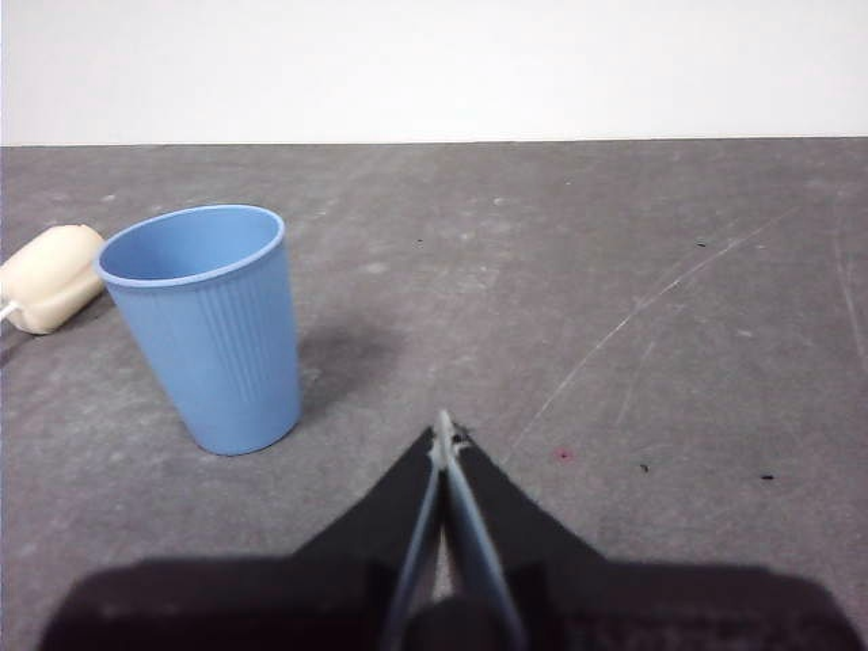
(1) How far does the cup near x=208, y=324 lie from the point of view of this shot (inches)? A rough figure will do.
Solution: 10 inches
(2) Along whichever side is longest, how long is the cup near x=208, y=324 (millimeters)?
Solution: 128 millimeters
